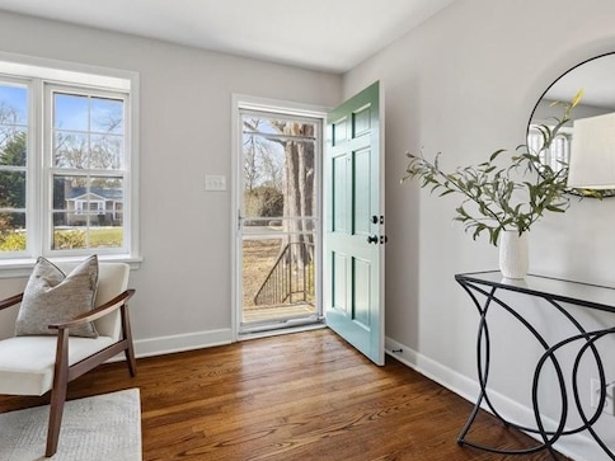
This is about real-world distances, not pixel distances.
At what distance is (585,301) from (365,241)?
151 centimetres

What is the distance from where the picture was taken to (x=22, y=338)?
75.0 inches

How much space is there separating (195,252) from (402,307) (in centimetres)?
170

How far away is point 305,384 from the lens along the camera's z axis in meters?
2.33

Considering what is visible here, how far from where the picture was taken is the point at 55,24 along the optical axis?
2.33 metres

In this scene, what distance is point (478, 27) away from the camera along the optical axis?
2.05 metres

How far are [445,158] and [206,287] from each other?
6.80 ft

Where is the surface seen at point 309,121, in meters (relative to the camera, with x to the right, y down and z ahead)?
(0.01, -1.09, 3.43)

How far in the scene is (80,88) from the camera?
8.48ft

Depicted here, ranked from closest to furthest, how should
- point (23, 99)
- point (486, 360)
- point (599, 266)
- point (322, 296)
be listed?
point (599, 266) → point (486, 360) → point (23, 99) → point (322, 296)

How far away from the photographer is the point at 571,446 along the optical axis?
1714mm

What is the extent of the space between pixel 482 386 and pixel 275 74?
2.77m

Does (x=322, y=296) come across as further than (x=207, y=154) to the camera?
Yes

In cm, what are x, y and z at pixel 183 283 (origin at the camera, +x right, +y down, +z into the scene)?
(-101, 43, 281)

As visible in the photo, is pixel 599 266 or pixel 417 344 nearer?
pixel 599 266

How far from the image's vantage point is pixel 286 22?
2399mm

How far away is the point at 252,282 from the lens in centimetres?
366

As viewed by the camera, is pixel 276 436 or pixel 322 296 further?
pixel 322 296

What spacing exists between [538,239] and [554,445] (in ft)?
3.25

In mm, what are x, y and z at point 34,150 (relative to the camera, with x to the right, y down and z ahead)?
(-1996, -588, 2437)

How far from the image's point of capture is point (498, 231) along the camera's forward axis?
5.58ft

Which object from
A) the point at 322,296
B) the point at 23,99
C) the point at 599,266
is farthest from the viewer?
the point at 322,296

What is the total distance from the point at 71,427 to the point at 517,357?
7.70ft
